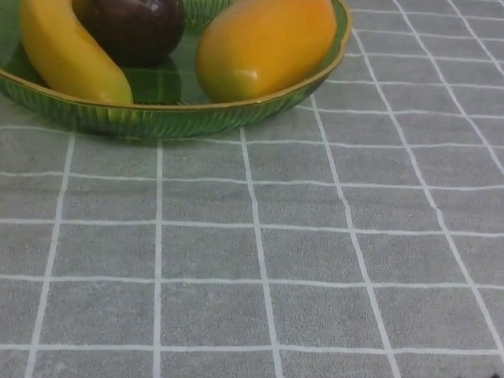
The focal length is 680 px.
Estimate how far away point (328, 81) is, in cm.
44.8
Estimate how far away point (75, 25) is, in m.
0.394
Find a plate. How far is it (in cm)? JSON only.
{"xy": [171, 114], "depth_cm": 35.5}
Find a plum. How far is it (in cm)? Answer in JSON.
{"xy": [134, 24], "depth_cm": 41.1}
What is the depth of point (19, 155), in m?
0.364
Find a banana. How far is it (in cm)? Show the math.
Position in the image: (71, 61)
Endpoints: (34, 68), (95, 40)
Size in the image = sqrt((95 - 34)^2 + (68 - 40)^2) = 67 px
Physical size ≈ 4.0 cm
Depth = focal length * physical size / size in the image = 680 * 4.0 / 67 = 40.6 cm
